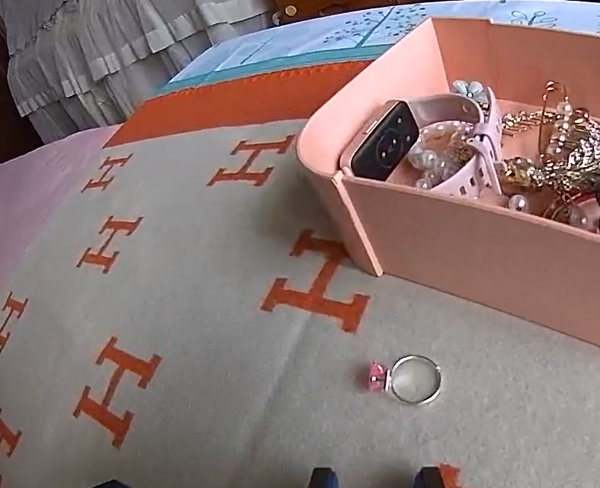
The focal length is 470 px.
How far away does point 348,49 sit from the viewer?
349 mm

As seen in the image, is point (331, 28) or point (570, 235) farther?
point (331, 28)

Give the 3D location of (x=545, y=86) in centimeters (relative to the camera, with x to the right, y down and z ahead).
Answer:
(11.4, -8.4, 19.8)

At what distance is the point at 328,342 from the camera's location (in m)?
0.161

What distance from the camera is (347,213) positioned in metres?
0.153

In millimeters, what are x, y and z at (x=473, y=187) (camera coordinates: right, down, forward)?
(61, -22, 160)

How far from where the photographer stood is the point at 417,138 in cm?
20.4

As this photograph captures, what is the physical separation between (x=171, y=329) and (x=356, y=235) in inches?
3.78

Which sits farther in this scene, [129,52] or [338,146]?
[129,52]

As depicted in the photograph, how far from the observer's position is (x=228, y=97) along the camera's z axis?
36.6 cm

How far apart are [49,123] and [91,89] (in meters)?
0.596

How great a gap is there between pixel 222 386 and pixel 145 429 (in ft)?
0.128

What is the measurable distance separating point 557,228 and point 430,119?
113 millimetres

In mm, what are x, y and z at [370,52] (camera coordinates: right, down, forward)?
(46, -146, 330)

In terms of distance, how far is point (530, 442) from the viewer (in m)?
0.109

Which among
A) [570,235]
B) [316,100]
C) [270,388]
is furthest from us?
[316,100]

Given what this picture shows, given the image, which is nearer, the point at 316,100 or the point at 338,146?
the point at 338,146

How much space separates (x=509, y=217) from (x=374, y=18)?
0.347m

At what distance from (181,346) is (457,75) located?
7.57 inches

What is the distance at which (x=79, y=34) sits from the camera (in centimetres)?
143.5

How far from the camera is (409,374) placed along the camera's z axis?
14.0cm

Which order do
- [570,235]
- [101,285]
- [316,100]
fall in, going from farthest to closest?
[316,100] > [101,285] > [570,235]

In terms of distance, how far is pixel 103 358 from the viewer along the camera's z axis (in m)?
0.213
